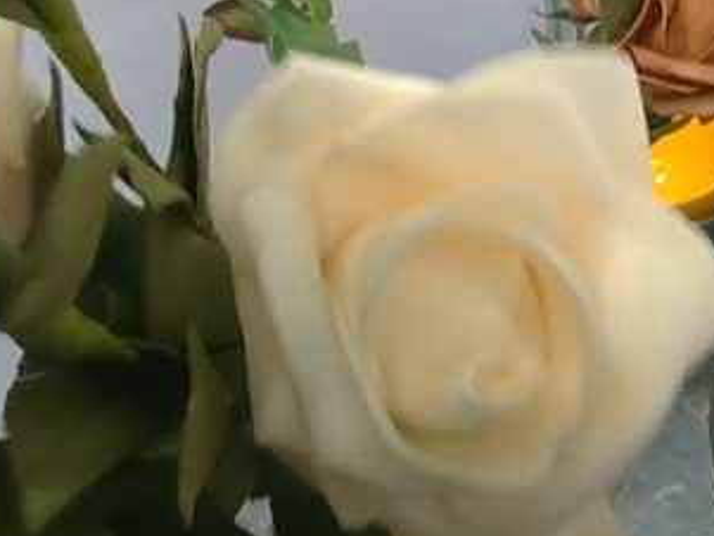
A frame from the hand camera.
- depth of the surface at [700, 394]
(Unit: millimetres)
- 508 mm.
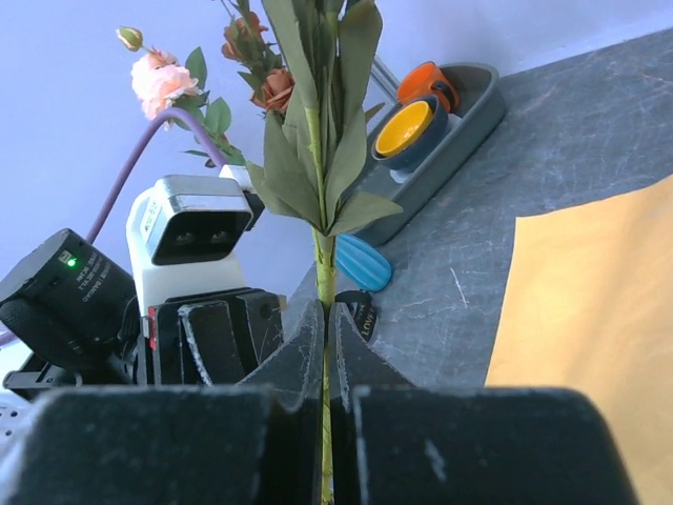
- depth of the surface at [52, 183]
(Unit: millimetres)
- 657 mm.
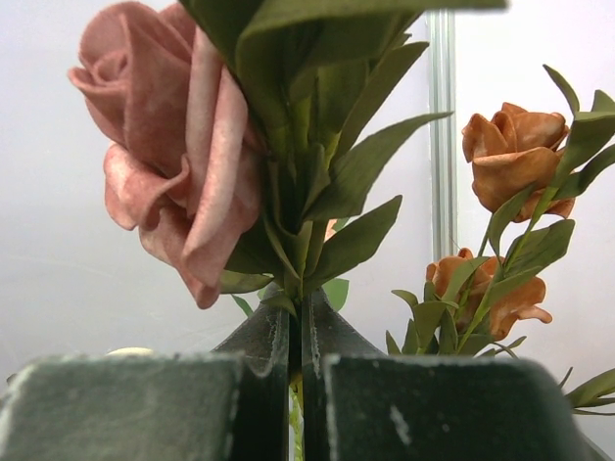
- depth of the surface at [361, 239]
(Unit: millimetres)
- 119 mm.
